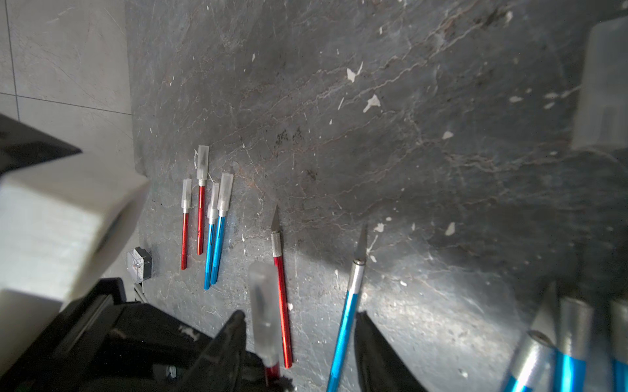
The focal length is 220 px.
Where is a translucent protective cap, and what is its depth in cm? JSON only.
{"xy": [227, 177], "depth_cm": 24.5}
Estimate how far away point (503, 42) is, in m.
0.10
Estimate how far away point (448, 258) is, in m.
0.12
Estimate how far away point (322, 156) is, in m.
0.17
